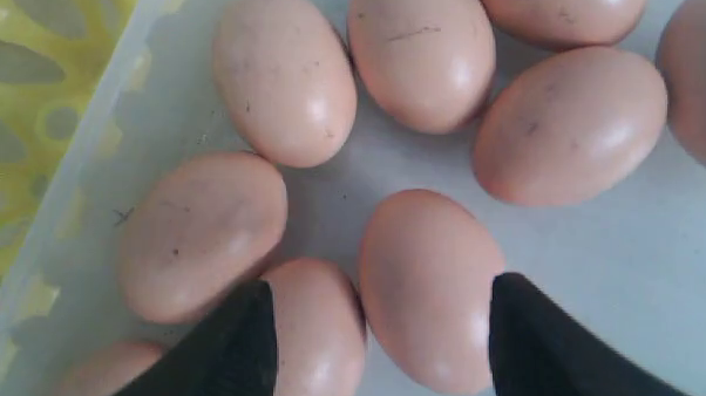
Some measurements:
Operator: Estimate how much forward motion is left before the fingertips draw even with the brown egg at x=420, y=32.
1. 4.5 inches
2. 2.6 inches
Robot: 2
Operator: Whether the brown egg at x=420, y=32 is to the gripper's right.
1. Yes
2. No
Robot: 1
